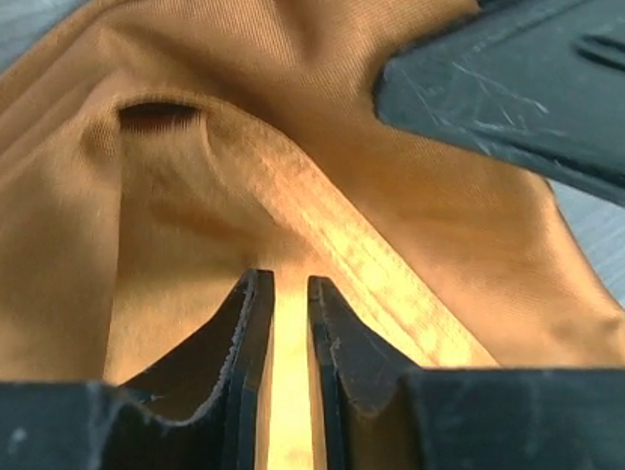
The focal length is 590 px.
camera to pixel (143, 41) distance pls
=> It's about 0.121 meters away.
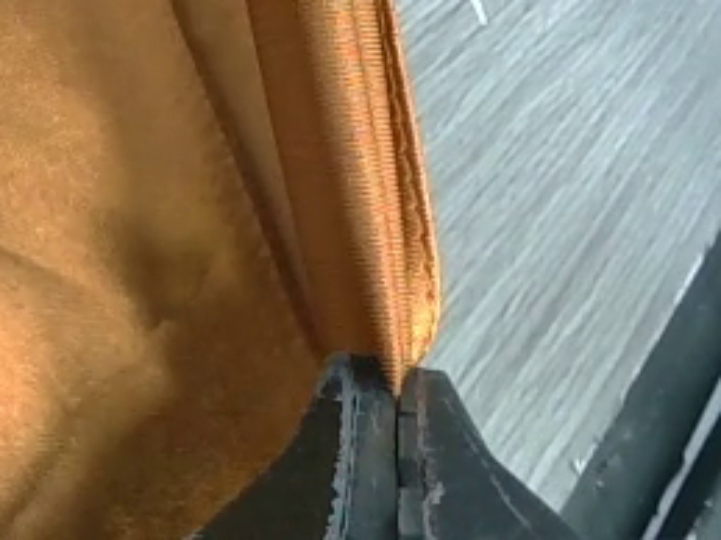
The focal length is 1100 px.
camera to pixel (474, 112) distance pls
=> It's about 0.240 meters away.
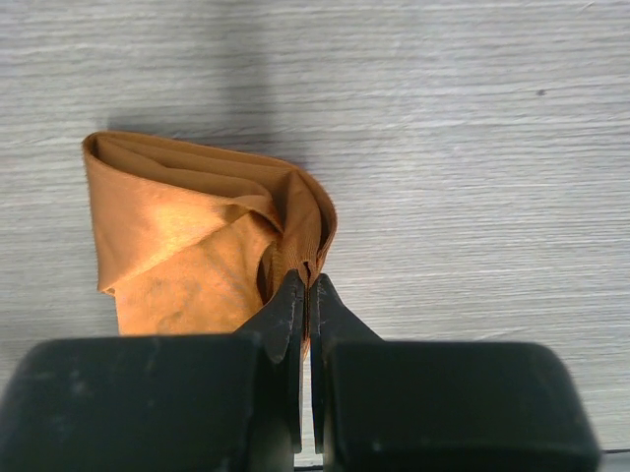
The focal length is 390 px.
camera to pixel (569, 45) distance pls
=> It's about 0.155 meters away.
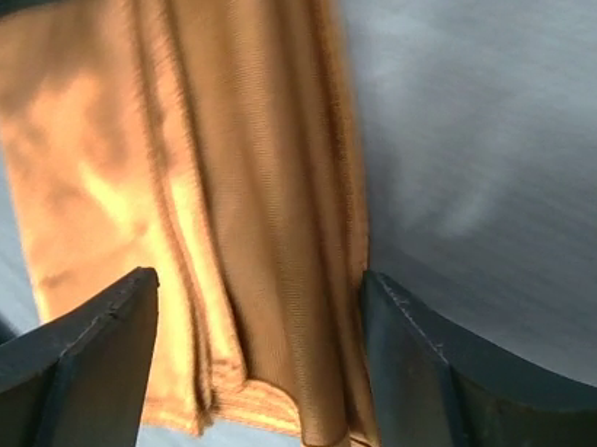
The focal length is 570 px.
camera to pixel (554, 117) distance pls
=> It's about 0.119 meters away.
